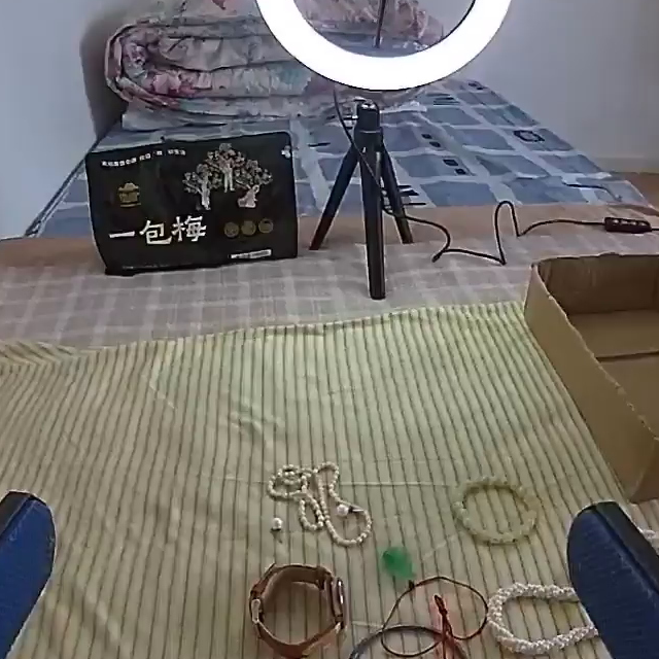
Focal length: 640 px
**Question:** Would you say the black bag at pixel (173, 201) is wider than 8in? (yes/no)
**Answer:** No

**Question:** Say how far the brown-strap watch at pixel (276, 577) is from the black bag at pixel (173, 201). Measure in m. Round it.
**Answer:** 0.46m

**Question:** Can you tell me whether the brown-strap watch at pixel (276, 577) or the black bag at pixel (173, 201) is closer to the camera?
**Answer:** The brown-strap watch

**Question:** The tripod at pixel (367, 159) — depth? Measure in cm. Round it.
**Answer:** 65cm

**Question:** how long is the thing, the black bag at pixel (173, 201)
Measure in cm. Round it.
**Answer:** 23cm

